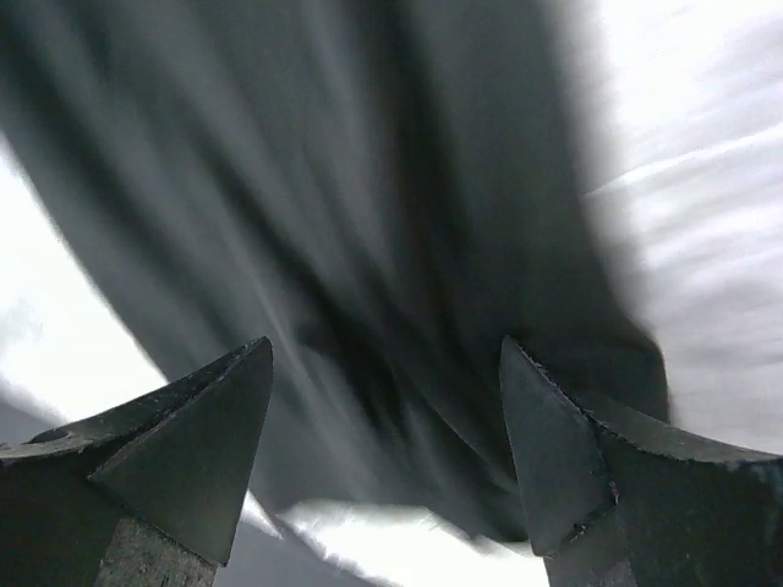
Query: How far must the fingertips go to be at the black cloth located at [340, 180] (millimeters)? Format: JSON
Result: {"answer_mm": 53}
